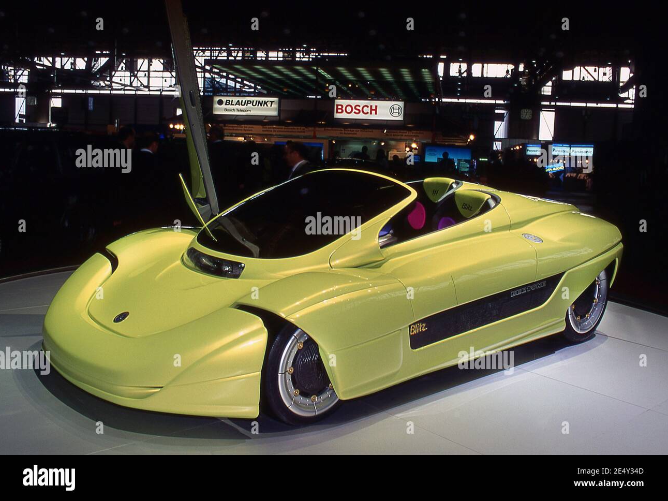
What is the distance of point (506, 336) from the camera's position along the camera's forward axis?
364 centimetres

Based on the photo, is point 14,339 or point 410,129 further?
point 410,129

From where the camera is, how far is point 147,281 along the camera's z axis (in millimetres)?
3436

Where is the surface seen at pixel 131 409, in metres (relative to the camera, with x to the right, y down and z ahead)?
(-0.90, 0.71, 2.77)

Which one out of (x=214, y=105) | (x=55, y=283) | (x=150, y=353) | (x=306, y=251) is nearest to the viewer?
(x=150, y=353)

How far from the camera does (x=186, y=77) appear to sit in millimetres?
3888

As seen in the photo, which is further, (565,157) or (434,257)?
(565,157)

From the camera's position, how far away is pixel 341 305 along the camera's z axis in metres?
2.83

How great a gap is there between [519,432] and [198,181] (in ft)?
8.10

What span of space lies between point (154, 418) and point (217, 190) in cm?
589

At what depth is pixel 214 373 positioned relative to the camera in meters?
2.63

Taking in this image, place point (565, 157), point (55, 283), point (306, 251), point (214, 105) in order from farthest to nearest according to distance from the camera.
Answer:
point (565, 157), point (214, 105), point (55, 283), point (306, 251)

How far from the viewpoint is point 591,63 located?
30.8 metres

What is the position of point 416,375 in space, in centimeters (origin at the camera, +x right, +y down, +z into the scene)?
(42, 63, 315)

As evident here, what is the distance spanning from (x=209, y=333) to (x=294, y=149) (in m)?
3.77

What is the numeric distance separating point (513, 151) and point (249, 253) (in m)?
14.5

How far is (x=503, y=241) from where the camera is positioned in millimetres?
3767

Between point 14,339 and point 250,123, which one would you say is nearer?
point 14,339

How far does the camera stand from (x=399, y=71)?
72.1 ft

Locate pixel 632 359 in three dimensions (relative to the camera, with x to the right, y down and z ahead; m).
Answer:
(1.99, 0.73, 4.17)

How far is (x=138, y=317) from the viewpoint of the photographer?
305 centimetres

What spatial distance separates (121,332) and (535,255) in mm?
2412

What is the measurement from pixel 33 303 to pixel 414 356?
3434 mm
